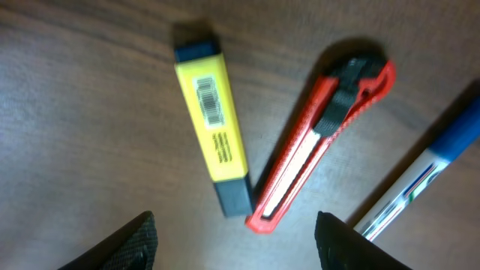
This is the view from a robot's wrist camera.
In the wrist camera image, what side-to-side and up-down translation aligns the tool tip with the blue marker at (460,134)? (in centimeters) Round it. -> Right 13 cm, up 1 cm.
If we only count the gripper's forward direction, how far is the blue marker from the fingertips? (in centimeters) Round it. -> ~6 cm.
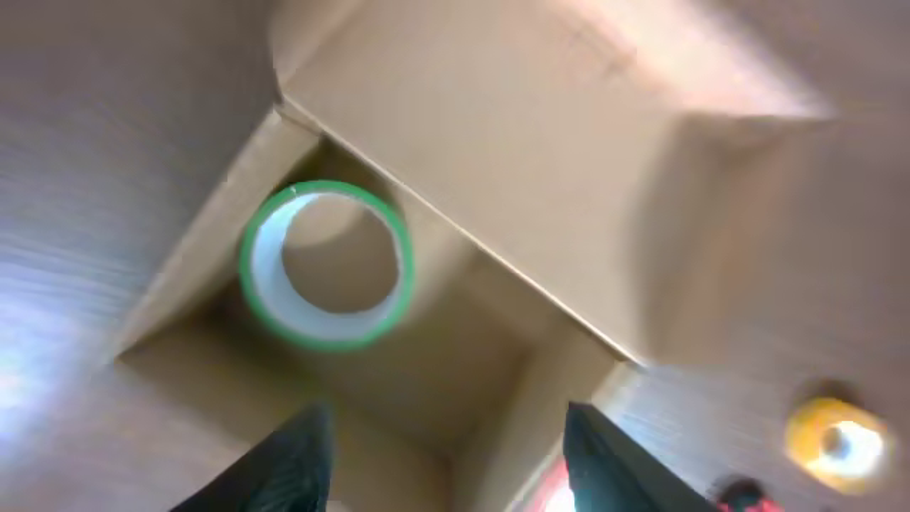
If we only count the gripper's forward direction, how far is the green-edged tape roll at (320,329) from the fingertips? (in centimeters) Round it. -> ~16 cm.
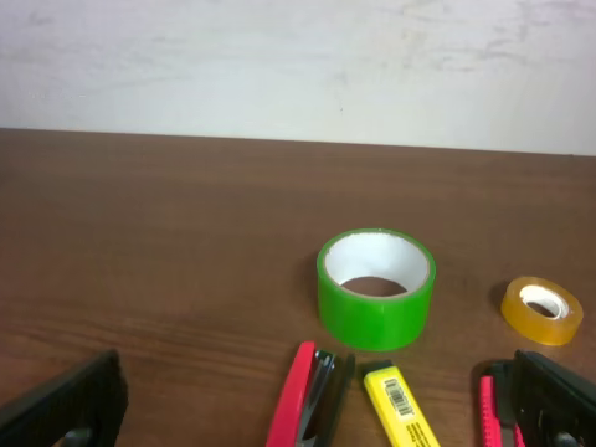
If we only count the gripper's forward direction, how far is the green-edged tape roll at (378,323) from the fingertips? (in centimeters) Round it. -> ~15 cm.
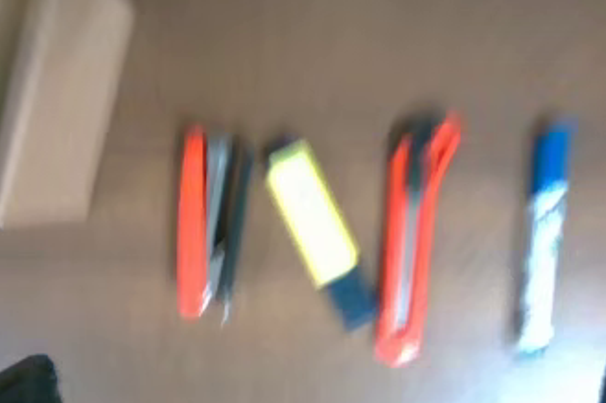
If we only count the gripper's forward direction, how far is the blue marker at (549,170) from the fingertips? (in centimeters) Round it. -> ~26 cm.
